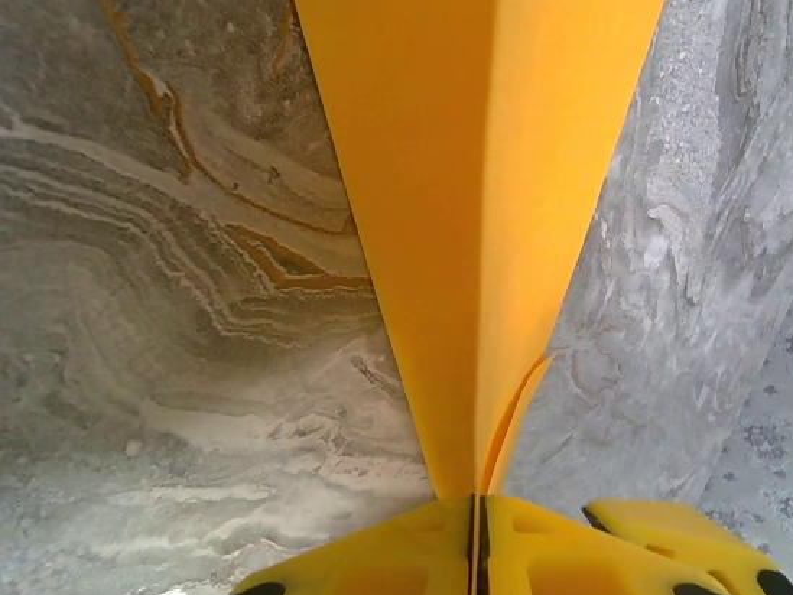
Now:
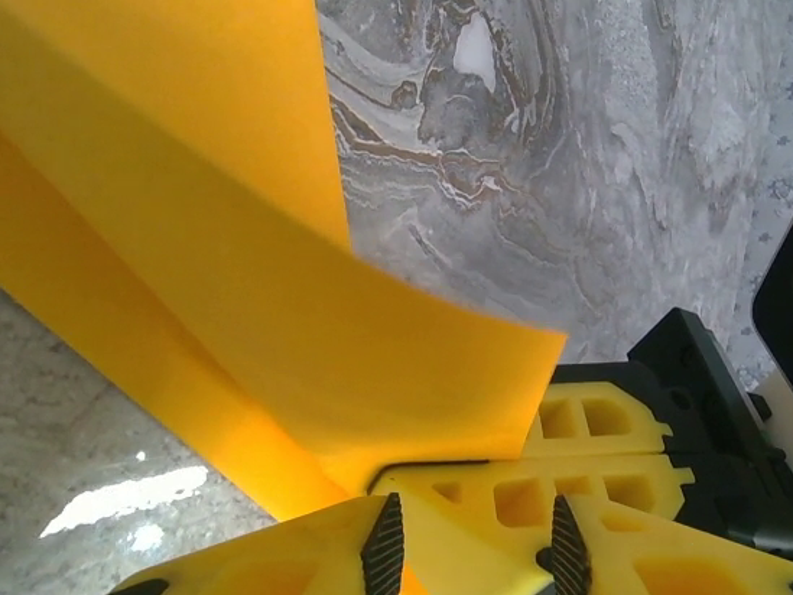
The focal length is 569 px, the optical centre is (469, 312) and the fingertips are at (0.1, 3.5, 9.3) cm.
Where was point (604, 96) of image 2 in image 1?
[647, 179]
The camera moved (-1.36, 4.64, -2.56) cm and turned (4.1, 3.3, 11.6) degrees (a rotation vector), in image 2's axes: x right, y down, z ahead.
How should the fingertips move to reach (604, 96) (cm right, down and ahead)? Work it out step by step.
In image 1: (647, 179)
Lens distortion: small
Without the rotation = (647, 179) rotated by (-4.1, -3.3, -11.6) degrees = (584, 194)
Parallax in y = 194 − 96 = 98 px
Pixels from centre = 194 − 312 = -118 px
Depth = (focal length × move down − pixels from centre × move ahead) / parallax = (569 × 4.64 − (-118) × (-2.56)) / 98 = (2640.16 − 302.08) / 98 = 2338.08 / 98 = 23.9 cm
Right of the camera = (x − centre x) × depth / focal length = (604 − 469) × 23.9 / 569 = 5.7 cm
Down from the camera = (y − centre y) × depth / focal length = (96 − 312) × 23.9 / 569 = -9.1 cm
From the fingertips = (right, down, depth) − fingertips = (5.7, -9.1, 23.9) − (0.1, 3.5, 9.3) = (5.6, -12.6, 14.6) cm
If I closed now, would that point be between the fingertips? no
